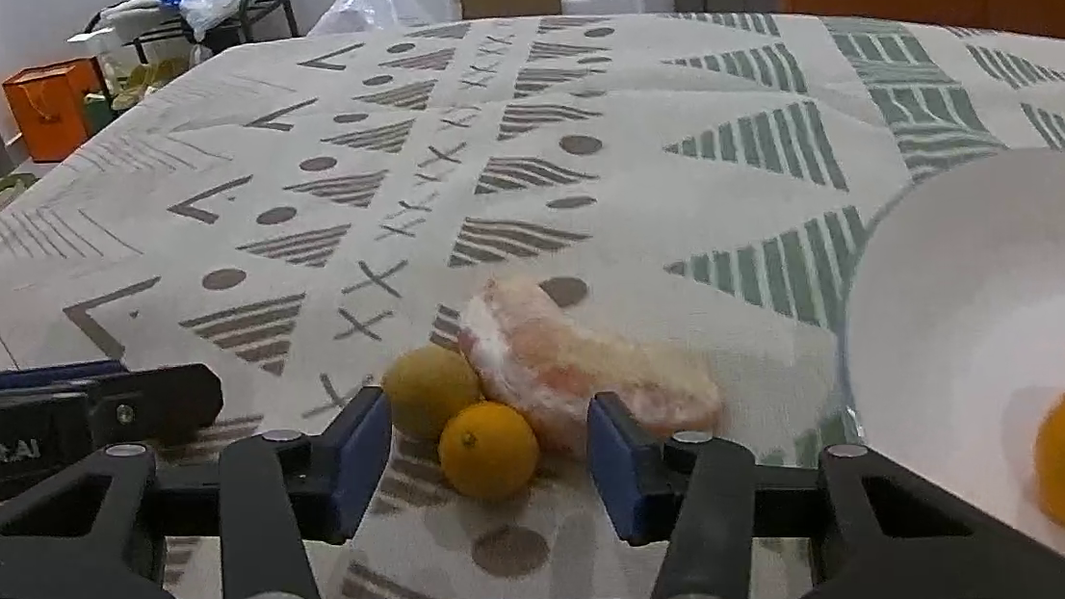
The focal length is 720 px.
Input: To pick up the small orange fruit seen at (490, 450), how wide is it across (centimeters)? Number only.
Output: 2.5
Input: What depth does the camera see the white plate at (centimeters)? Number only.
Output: 18.3
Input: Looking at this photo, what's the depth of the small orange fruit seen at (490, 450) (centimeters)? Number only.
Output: 17.0
